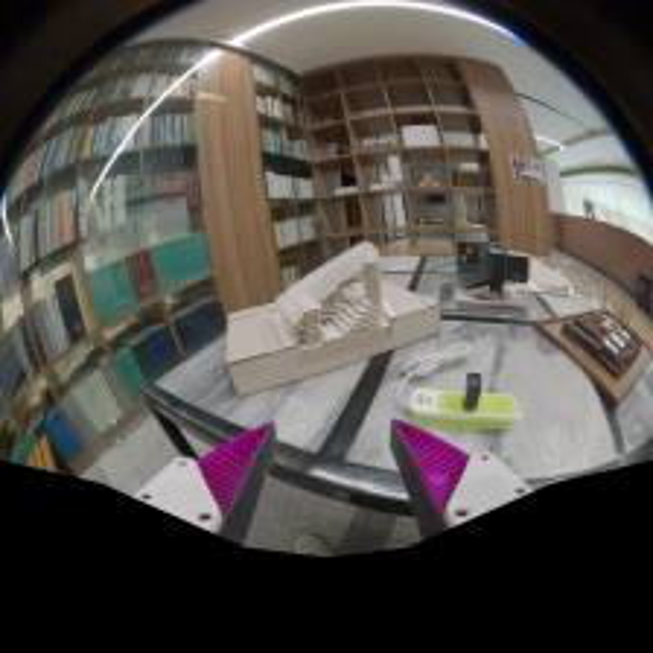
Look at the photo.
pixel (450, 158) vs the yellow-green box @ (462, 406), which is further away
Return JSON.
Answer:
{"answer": "pixel (450, 158)"}
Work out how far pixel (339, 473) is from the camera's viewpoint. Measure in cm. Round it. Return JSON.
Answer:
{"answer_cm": 32}
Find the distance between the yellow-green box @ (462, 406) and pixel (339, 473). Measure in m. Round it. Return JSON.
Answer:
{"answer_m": 0.23}
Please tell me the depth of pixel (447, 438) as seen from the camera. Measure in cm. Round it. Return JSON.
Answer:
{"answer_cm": 34}
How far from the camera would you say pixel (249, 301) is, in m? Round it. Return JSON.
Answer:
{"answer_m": 2.01}
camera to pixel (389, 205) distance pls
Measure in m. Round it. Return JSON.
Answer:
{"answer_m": 5.68}
